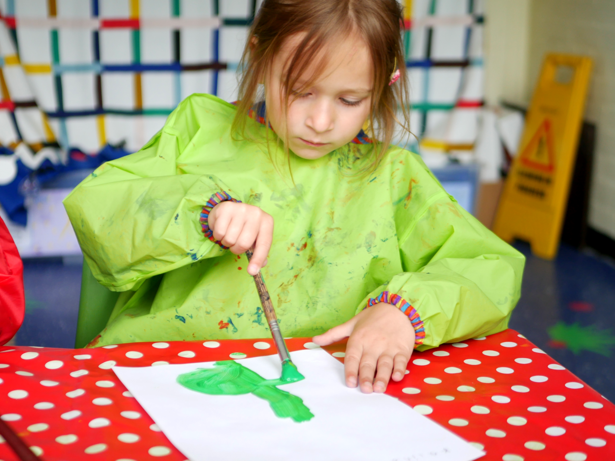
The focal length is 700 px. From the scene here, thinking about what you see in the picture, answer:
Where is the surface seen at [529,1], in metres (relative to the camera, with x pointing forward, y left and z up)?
(3.15, -0.98, 1.02)

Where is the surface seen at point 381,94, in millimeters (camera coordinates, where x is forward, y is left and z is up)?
(949, -99, 184)

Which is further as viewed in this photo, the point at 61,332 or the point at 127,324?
the point at 61,332

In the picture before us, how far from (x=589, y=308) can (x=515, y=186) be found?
2.74ft

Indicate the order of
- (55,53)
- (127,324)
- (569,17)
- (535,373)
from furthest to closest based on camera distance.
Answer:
(569,17)
(55,53)
(127,324)
(535,373)

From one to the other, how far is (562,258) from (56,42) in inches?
81.5

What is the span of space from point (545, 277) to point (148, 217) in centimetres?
203

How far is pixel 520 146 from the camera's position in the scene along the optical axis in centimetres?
299

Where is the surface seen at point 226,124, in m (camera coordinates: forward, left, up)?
(1.04, 0.12, 0.16)

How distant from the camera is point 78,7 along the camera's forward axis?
243 cm

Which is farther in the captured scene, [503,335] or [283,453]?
[503,335]

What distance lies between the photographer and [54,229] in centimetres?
244

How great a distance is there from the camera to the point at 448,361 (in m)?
0.75

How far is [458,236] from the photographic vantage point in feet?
2.99

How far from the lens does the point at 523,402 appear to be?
0.65m

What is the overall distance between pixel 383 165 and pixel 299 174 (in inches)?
4.8

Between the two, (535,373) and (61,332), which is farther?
(61,332)

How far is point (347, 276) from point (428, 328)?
0.22 m

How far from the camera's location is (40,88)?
97.5 inches

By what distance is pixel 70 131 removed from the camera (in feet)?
8.34

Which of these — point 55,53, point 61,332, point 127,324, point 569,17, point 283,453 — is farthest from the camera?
point 569,17

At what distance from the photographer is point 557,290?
2.43 m

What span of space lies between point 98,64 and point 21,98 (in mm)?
301
